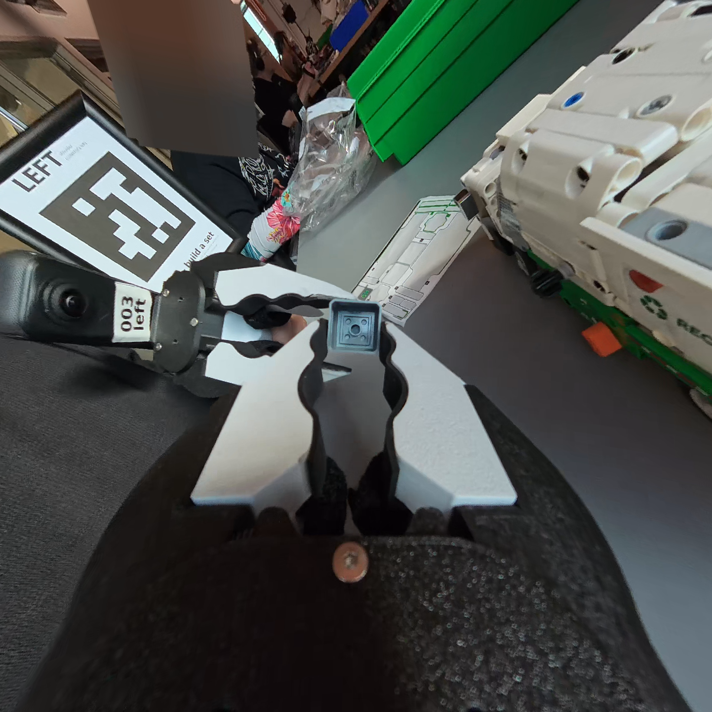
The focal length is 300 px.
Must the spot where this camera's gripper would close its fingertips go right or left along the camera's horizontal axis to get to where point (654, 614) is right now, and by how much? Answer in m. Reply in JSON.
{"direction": "right", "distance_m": 0.101}

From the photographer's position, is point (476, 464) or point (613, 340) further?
point (613, 340)

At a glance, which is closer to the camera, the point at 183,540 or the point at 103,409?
the point at 183,540

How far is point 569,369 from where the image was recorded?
0.509ft

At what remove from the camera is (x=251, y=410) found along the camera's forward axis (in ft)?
0.28

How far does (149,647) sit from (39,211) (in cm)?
62.4

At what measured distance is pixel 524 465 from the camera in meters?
0.07

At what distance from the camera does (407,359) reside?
0.11 m

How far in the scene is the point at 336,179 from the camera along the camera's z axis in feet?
1.70

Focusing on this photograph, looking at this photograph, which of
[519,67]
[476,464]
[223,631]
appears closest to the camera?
[223,631]

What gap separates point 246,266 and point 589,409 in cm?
20.4

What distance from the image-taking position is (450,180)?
0.33 m

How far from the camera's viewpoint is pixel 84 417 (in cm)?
23.0

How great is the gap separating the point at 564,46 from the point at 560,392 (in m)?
0.38

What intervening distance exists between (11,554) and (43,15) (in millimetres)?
4769

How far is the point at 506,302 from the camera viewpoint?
0.658 ft

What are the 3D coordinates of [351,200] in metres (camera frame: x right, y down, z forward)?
(-0.007, -0.262, 0.504)

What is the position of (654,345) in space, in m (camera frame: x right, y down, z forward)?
(0.102, -0.003, 0.102)

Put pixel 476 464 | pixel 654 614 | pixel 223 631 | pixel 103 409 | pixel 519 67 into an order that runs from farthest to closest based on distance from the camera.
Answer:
pixel 519 67 > pixel 103 409 > pixel 654 614 > pixel 476 464 > pixel 223 631

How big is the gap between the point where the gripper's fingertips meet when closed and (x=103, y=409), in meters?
0.23

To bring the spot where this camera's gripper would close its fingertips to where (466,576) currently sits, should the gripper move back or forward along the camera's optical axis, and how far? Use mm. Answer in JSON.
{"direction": "back", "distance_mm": 105}

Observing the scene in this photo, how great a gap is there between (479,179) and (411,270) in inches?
5.13

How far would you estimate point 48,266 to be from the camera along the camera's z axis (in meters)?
0.15

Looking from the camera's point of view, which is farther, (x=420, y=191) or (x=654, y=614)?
(x=420, y=191)

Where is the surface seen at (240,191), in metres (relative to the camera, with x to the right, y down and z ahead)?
(-0.329, -0.467, 0.851)

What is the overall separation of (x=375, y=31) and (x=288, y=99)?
817 mm

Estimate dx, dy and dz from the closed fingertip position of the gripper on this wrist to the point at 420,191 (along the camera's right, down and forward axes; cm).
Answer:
(7.9, -18.2, 20.7)
